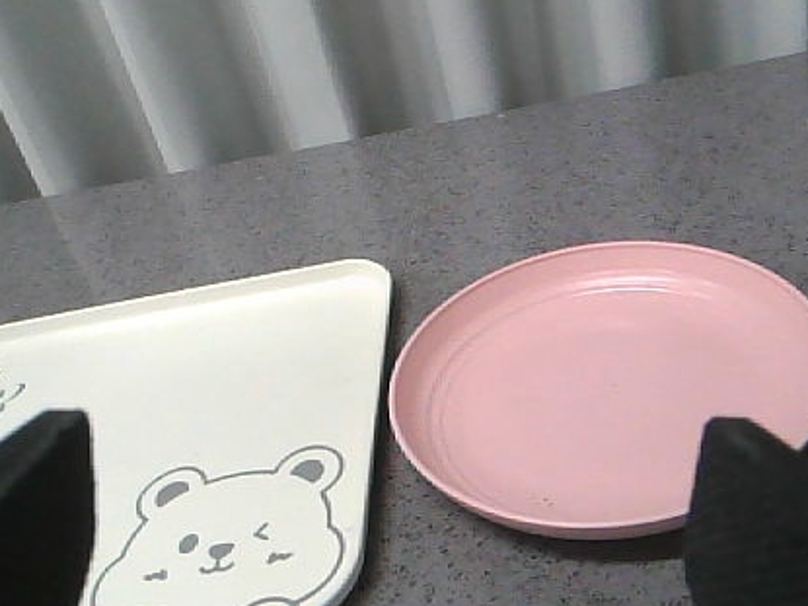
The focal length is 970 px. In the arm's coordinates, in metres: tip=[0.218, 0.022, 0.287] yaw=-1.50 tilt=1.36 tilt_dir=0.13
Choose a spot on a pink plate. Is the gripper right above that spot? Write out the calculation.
Pink plate: at (553, 394)
Spot straight below the gripper: below the picture
Offset right in the picture ~ 0.016 m
Offset up in the picture ~ 0.257 m
Picture right, in the arm's axes = (cos(yaw), sin(yaw)) = (cos(-1.50), sin(-1.50)) = (0.071, -0.997)
Picture up, in the arm's axes = (-sin(yaw), cos(yaw)) = (0.997, 0.071)
Move = offset right * picture right + offset up * picture up = 0.016 * (0.071, -0.997) + 0.257 * (0.997, 0.071) = (0.257, 0.002) m
New position = tip + move = (0.218, 0.022) + (0.257, 0.002) = (0.475, 0.024) m
Distance to move = sqrt(0.257**2 + 0.002**2) = 0.257 m
Lined up (within 0.02 m)? 0.257 >= 0.02, so no
